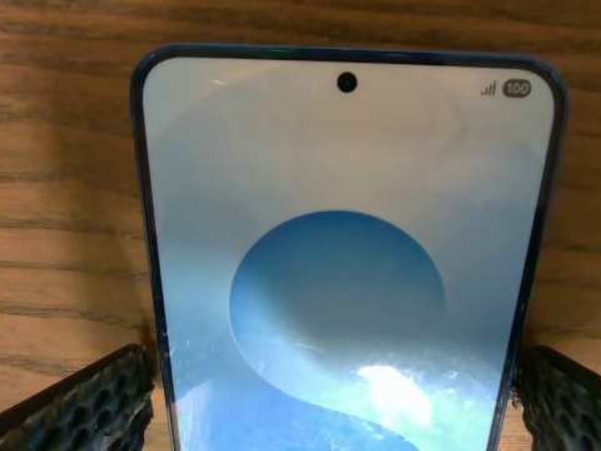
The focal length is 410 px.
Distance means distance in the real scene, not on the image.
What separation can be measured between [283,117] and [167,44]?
0.025 m

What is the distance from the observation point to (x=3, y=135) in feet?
0.279

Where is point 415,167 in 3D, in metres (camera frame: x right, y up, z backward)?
(0.021, 0.010, -0.072)

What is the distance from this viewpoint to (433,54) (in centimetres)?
6.8

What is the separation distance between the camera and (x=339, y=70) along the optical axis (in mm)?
68

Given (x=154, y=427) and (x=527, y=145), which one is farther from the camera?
(x=154, y=427)

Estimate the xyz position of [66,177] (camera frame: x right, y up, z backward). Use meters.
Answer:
(-0.048, 0.010, -0.087)

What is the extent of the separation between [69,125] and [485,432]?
0.110m

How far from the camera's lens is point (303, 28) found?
0.242 feet

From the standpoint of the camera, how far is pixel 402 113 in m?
0.069

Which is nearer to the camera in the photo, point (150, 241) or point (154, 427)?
point (150, 241)

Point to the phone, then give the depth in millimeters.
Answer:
[342, 251], 78 millimeters

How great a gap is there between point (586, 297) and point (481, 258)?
0.031 metres

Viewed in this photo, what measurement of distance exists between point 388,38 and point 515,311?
0.192 feet

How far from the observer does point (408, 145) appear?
2.78 inches

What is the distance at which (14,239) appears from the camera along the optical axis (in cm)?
9.2

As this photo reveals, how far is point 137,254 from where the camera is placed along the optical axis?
91 millimetres

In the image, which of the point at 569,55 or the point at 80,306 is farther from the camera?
the point at 80,306
